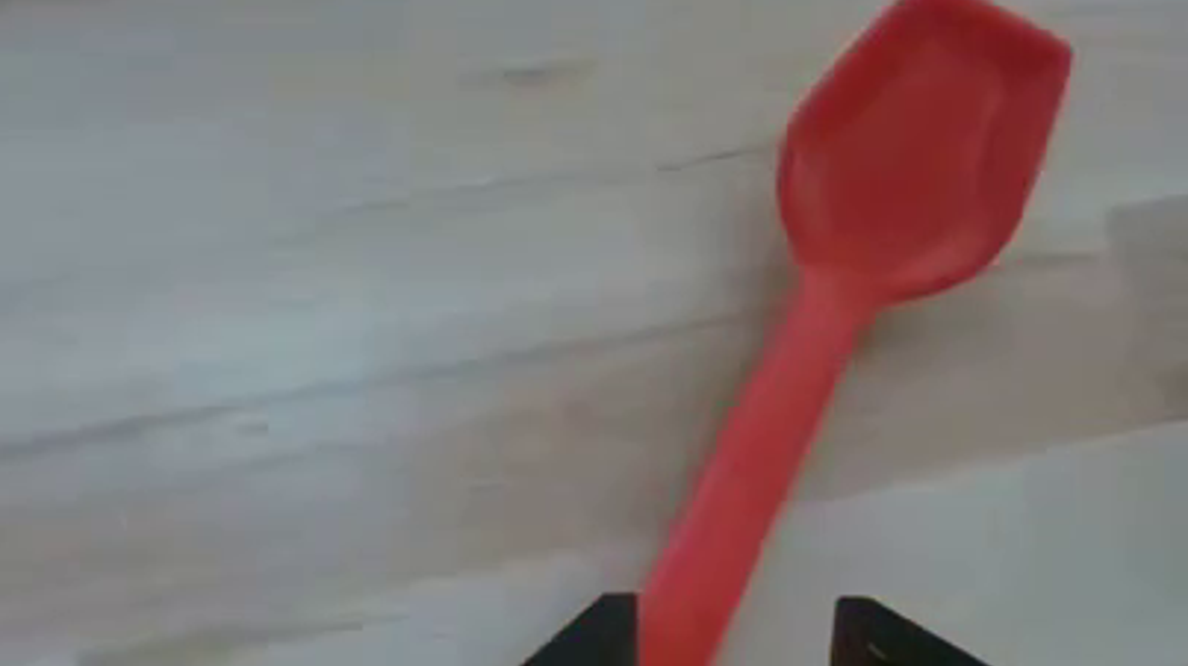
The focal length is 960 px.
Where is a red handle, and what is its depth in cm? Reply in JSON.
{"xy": [700, 573], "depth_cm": 15.0}
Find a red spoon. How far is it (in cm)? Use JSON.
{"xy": [918, 137], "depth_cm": 15.0}
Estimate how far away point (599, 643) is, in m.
0.089
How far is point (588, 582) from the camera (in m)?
0.163
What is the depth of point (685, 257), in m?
0.172
